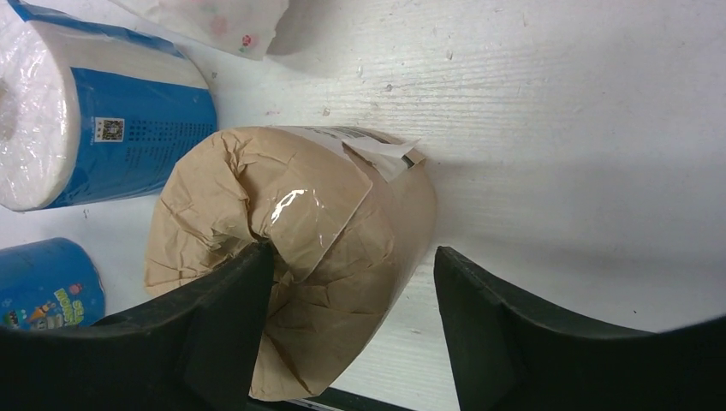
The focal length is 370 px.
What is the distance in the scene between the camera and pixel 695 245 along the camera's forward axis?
17.3cm

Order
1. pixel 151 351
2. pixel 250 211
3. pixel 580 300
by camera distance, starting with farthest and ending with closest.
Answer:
pixel 580 300
pixel 250 211
pixel 151 351

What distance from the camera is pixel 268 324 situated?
5.21 inches

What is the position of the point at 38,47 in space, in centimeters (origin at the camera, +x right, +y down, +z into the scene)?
(-15.4, -7.5, 17.5)

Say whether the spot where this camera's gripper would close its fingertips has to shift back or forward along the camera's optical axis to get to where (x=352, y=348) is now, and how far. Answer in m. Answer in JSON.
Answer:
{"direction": "back", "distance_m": 0.025}

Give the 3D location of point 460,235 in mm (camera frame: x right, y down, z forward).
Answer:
(58, 18, 215)

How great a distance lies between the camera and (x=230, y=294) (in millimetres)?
98

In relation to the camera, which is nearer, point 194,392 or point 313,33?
point 194,392

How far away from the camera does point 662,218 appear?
17.7 centimetres

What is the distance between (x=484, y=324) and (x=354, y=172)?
5.9 cm

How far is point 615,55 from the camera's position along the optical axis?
0.17 m

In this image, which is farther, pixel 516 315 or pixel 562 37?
pixel 562 37

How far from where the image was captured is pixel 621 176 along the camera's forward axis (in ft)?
0.59

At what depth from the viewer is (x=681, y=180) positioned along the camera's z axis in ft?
0.56

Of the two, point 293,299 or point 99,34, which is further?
point 99,34

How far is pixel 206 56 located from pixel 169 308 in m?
0.23

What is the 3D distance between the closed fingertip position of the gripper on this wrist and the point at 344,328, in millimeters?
35

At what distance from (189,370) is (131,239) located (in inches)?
11.89

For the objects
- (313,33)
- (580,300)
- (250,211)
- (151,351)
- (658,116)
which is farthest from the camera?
(313,33)

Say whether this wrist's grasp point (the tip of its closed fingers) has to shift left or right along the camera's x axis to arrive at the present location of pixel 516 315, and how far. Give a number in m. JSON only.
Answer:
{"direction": "right", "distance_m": 0.035}

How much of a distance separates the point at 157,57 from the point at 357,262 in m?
0.20

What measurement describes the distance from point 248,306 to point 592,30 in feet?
0.64

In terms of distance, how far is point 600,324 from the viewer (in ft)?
0.24

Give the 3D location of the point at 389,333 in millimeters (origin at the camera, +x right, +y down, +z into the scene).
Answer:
(19, 84, 243)

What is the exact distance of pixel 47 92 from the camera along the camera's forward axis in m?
0.18

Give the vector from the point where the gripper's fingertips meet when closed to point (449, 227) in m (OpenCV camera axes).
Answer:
(0.055, -0.005, 0.067)

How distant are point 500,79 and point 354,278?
14.0 cm
